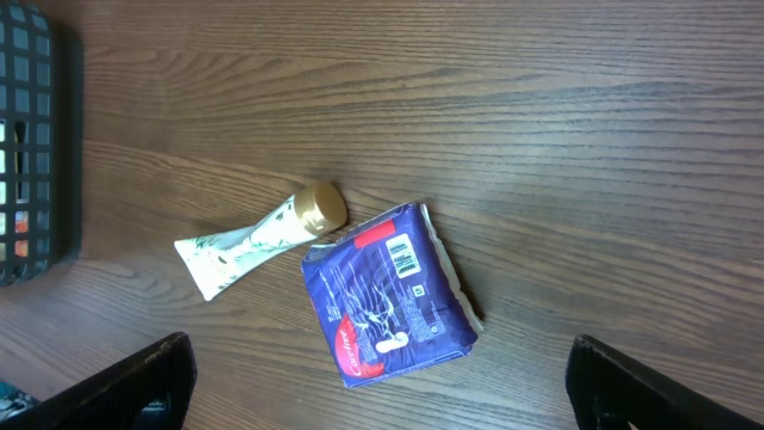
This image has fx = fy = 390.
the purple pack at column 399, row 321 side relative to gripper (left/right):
right
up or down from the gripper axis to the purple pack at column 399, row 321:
down
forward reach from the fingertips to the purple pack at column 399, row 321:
0.177 m
